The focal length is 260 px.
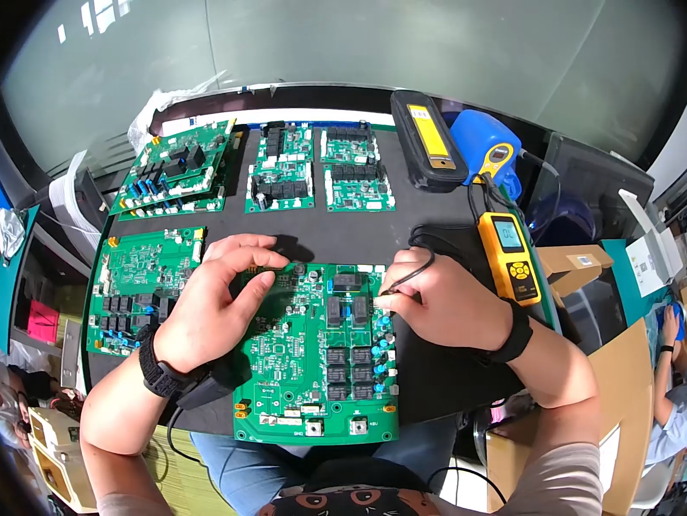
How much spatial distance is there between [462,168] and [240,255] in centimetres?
33.5

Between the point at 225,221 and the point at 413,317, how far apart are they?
264mm

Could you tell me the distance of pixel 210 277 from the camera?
0.190m

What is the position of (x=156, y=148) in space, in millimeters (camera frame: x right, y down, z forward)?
(-339, -195, 355)

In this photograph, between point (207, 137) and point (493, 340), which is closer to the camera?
point (493, 340)

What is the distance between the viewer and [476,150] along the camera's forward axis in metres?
0.349

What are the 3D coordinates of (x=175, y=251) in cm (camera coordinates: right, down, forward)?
(-22.3, -1.0, 29.6)

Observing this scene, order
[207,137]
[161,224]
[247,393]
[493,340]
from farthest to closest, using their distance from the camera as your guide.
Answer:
[207,137]
[161,224]
[247,393]
[493,340]

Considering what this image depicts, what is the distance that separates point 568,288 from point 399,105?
3.446 feet

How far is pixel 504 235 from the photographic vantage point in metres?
0.328

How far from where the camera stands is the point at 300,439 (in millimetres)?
219

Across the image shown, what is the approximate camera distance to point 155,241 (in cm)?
29.6

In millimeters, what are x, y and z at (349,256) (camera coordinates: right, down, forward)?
(7, -2, 318)

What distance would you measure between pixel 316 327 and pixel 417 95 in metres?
0.453

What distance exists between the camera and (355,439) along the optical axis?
0.224m

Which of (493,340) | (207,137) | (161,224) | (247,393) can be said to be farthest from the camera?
(207,137)

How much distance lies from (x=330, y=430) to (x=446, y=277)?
188mm

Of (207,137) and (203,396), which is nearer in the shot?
(203,396)

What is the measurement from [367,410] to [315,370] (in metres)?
0.069

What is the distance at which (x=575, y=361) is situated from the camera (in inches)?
7.24

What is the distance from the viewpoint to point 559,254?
0.443 metres

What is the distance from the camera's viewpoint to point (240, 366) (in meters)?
0.241

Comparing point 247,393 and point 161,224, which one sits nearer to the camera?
point 247,393
